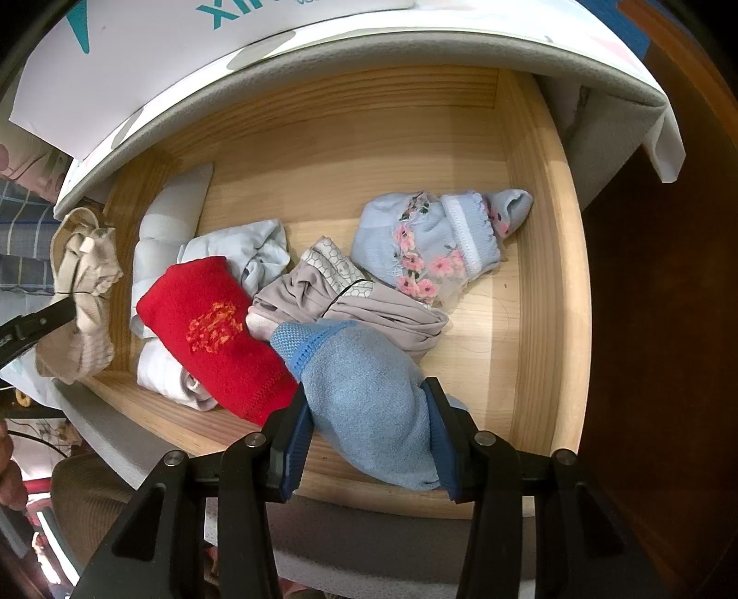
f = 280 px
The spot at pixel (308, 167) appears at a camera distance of 0.21 meters.
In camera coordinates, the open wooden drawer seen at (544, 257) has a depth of 0.12 meters.
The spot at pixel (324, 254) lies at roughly 0.15 meters from the camera.
